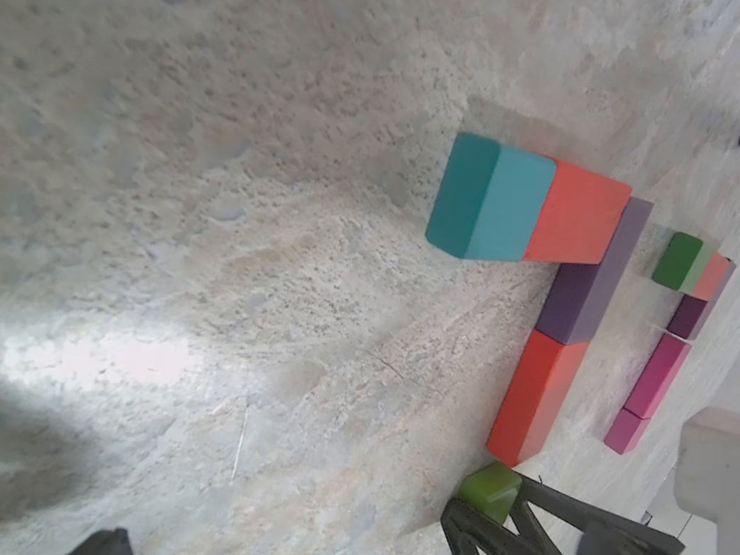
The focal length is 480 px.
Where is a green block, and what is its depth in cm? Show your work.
Pixel: (492, 485)
Endpoints: (471, 474), (514, 502)
Size in pixels = √((514 - 471)² + (502 - 474)²) = 51 px
Physical size ≈ 2.3 cm
Distance = focal length × physical size / size in pixels = 480 × 2.3 / 51 = 21.6 cm
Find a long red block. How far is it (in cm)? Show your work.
Pixel: (550, 360)
Endpoints: (504, 462), (558, 343)
Size in pixels = √((558 - 504)² + (462 - 343)²) = 131 px
Physical size ≈ 5.8 cm
Distance = focal length × physical size / size in pixels = 480 × 5.8 / 131 = 21.3 cm
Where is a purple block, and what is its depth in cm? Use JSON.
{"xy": [583, 286], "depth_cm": 18.9}
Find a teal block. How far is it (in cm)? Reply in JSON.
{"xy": [497, 179], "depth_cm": 12.3}
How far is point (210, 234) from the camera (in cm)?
9.4
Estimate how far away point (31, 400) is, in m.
0.085
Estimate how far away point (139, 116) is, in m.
0.078
